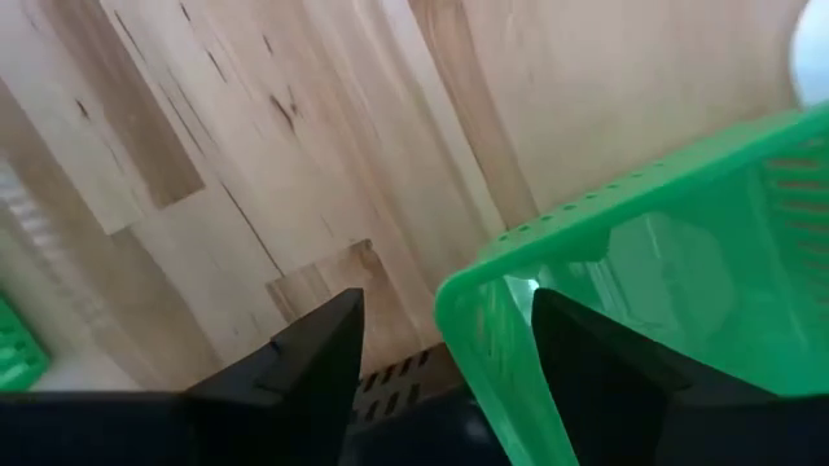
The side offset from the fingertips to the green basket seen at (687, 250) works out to 8.4 centimetres to the right.
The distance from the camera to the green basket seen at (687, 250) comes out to 14.6 centimetres.
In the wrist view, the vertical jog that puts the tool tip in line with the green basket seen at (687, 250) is 0.1 centimetres up.
